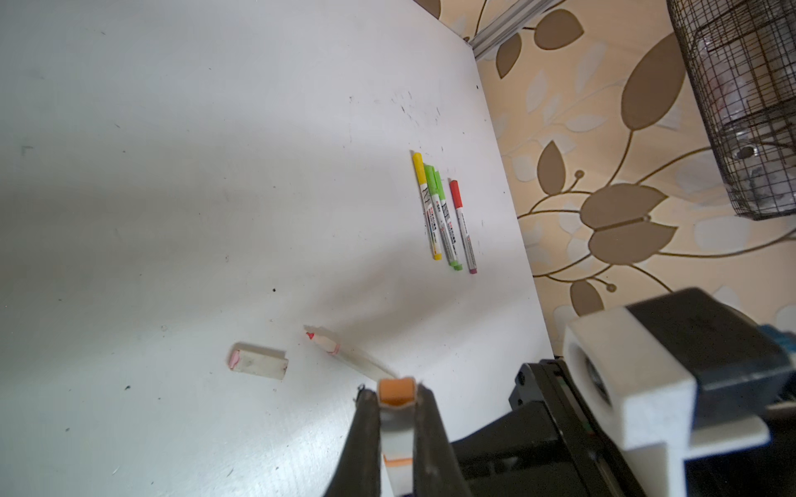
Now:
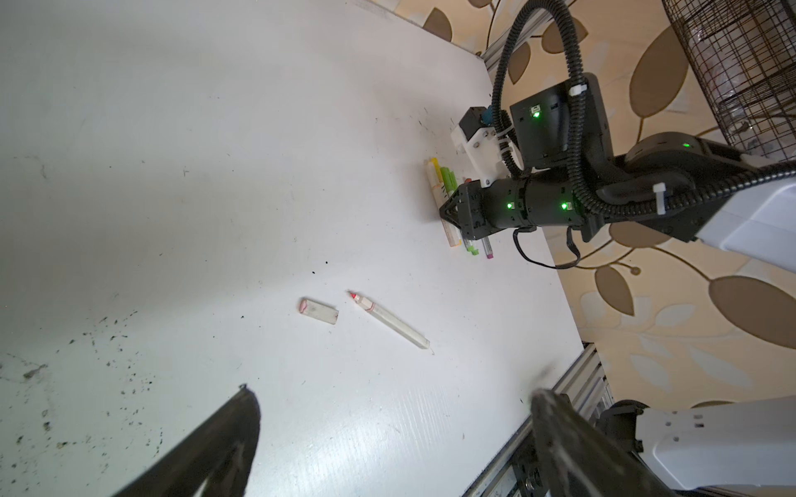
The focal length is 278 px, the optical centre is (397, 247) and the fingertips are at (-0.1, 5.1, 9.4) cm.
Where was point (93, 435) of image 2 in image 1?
out of view
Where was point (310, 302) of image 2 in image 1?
[245, 352]
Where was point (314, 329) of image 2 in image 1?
[250, 388]
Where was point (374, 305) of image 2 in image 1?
[339, 345]
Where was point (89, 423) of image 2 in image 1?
out of view
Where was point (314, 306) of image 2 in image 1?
[251, 358]
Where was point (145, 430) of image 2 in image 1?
out of view
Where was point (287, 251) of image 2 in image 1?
[213, 275]
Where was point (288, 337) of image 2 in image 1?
[209, 405]
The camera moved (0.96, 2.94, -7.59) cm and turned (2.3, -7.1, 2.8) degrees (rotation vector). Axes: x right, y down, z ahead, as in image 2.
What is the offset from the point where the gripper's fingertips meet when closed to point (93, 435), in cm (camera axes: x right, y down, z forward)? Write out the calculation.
In image 1: out of view, so can't triangulate
Estimated depth ≈ 17.9 cm
Right of the camera ≈ -19.7 cm
Down from the camera ≈ 11.4 cm
From the fingertips = (right, down, depth) - fingertips = (-19.7, 11.4, 17.9) - (-0.1, 5.1, 9.4) = (-19.6, 6.3, 8.5) cm
Between the fingers? no
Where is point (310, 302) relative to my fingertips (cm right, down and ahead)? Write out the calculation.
In image 1: (245, 352)
Lens distortion: small
With the camera's turn undone = (245, 352) rotated by (-2.3, 7.1, -2.8) degrees = (290, 365)
Disparity in y = 365 - 302 = 63 px
Pixels from centre = 365 - 247 = 118 px
Depth = (focal length · move down - pixels from centre · move ahead) / disparity = (278 · 2.94 - 118 · (-7.59)) / 63 = (817.32 - (-895.62)) / 63 = 1712.94 / 63 = 27.2 cm
Right of the camera ≈ -8.5 cm
Down from the camera ≈ 5.0 cm
From the fingertips = (right, down, depth) - fingertips = (-8.5, 5.0, 27.2) - (-0.1, 5.1, 9.4) = (-8.4, -0.1, 17.8) cm
Between the fingers? no
